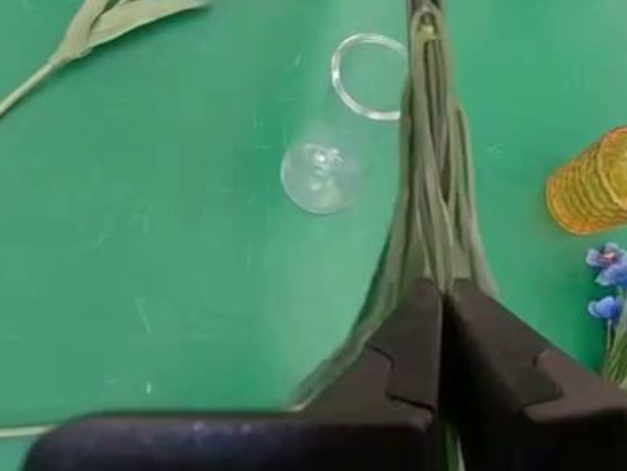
Determine the additional camera distance of the point at x=493, y=203 over the point at x=18, y=265. Answer in a sentence.
Answer:
The depth of the point at x=493, y=203 exceeds that of the point at x=18, y=265 by 68 mm.
Next, the distance between the point at x=493, y=203 and the point at x=613, y=174. Answer in a sentence.
Answer:
Going straight from the point at x=493, y=203 to the point at x=613, y=174 covers 92 mm.
Depth of the point at x=613, y=174 from the viewer? Answer in a sentence.
Answer:
The distance from the camera to the point at x=613, y=174 is 334 mm.
what depth is the point at x=55, y=272 at
Answer in a sentence.
Answer:
From the viewpoint of this photo, the point at x=55, y=272 is 330 mm away.
If I'm looking through this camera, how far away is the point at x=107, y=380? Answer in a sentence.
Answer:
Looking through the camera, the point at x=107, y=380 is about 321 mm away.
Distance from the point at x=29, y=55 to the point at x=18, y=265? Answer in a sentence.
Answer:
Between the point at x=18, y=265 and the point at x=29, y=55, the distance is 140 mm.
Range to the point at x=29, y=55? Answer in a sentence.
Answer:
The distance between the camera and the point at x=29, y=55 comes out to 358 mm.
Estimate the distance between the camera and the point at x=201, y=72. Answer in a sentence.
Answer:
The point at x=201, y=72 lies at roughly 377 mm from the camera.
